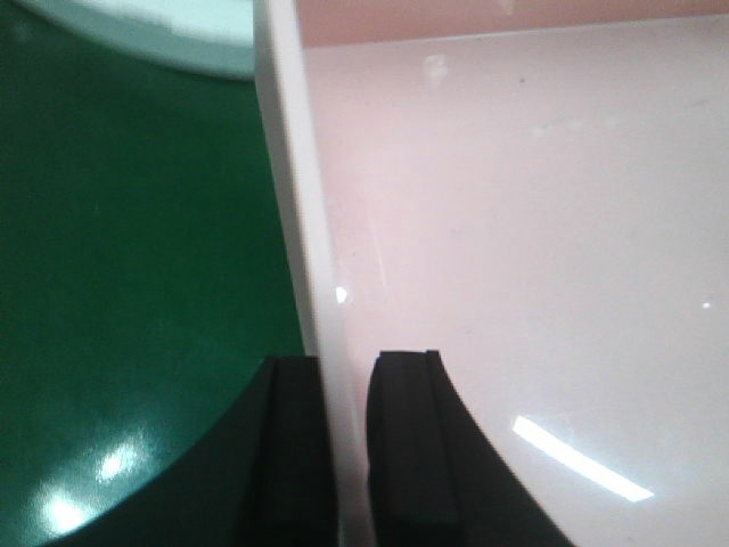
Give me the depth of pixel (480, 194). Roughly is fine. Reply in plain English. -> 225 mm, roughly.
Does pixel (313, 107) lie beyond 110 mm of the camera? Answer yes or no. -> yes
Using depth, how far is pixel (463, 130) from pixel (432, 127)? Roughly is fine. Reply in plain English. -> Just about 13 mm.
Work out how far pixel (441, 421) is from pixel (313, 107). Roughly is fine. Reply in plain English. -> About 148 mm apart.
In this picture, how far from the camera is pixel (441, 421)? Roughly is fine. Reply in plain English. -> Depth: 86 mm.
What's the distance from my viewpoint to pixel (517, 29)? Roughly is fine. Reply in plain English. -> Maybe 235 mm.
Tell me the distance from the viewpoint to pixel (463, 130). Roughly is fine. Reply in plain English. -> Roughly 229 mm.
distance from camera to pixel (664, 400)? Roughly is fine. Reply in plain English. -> 215 mm from the camera.
